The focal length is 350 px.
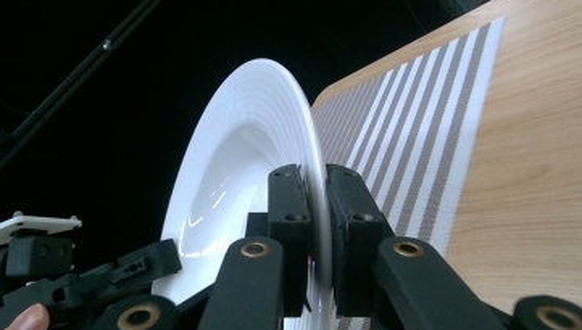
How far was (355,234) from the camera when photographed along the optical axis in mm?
75

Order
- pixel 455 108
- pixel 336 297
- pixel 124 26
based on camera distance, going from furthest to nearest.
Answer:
pixel 124 26 > pixel 455 108 > pixel 336 297

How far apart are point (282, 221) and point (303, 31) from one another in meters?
1.470

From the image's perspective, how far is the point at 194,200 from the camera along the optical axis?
0.235m

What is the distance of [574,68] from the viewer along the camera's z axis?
0.250 meters

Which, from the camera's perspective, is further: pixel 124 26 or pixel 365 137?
pixel 124 26

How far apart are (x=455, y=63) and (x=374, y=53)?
1.178m

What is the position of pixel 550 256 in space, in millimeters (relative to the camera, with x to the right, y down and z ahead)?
(136, 48, 185)

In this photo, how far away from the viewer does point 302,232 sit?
77 mm

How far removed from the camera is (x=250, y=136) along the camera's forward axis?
190mm

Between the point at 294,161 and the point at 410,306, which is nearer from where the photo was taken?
the point at 410,306

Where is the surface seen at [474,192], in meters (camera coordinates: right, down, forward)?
(0.128, 0.019, 0.247)

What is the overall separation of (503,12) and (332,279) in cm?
38.6

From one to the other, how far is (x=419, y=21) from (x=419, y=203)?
4.220 feet

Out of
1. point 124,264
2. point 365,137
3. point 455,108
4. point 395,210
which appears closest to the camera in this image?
point 124,264

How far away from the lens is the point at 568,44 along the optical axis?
0.268 metres

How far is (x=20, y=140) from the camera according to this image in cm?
87.1

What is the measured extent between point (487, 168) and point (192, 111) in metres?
1.072

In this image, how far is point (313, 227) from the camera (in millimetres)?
91

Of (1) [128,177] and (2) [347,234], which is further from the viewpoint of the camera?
(1) [128,177]

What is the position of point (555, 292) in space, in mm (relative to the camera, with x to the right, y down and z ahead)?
(131, 63, 173)

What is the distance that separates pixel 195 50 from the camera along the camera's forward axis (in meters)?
1.187
